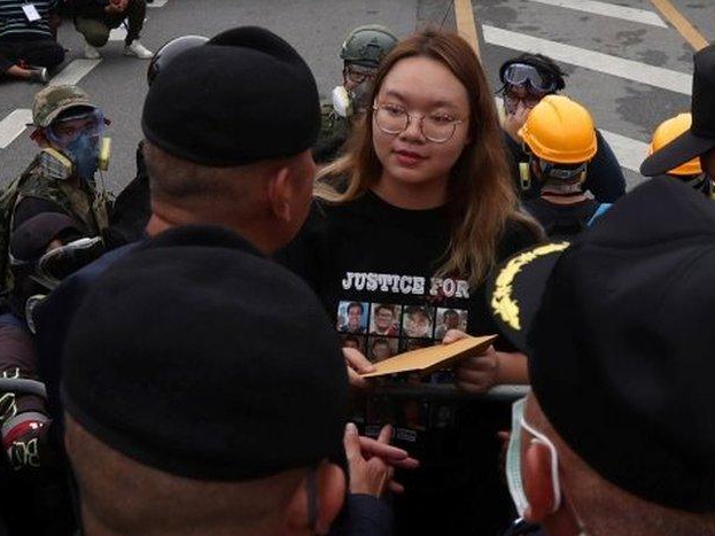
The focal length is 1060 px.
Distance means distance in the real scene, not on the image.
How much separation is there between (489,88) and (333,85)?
7.54 metres

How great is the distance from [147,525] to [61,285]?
2.91 ft

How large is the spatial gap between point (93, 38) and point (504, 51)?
14.5 ft

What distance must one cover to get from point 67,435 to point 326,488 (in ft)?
1.20

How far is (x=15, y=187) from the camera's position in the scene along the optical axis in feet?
15.0

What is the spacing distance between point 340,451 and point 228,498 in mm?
355

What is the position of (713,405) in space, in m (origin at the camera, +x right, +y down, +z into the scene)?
(0.43, 0.17, 1.30)

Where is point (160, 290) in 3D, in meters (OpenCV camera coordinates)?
(-0.25, 0.03, 1.35)

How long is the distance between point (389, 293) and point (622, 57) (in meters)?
9.10

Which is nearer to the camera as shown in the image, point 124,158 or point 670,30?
point 124,158

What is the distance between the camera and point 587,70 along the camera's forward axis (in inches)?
428

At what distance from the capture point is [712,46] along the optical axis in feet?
9.13

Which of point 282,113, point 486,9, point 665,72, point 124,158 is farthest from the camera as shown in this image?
point 486,9

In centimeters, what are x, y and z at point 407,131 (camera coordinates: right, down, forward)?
(14, -37, 290)

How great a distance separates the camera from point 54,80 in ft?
35.7

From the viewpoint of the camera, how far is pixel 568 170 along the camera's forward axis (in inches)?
179

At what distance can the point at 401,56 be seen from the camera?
9.90 ft

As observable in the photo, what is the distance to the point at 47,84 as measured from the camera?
10.7m

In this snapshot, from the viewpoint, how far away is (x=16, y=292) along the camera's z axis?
3609 mm

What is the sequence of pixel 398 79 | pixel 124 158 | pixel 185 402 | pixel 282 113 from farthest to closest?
pixel 124 158 > pixel 398 79 > pixel 282 113 > pixel 185 402

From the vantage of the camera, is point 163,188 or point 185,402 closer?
point 185,402

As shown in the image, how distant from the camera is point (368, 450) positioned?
2.28 meters

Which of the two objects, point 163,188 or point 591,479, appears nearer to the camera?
point 591,479
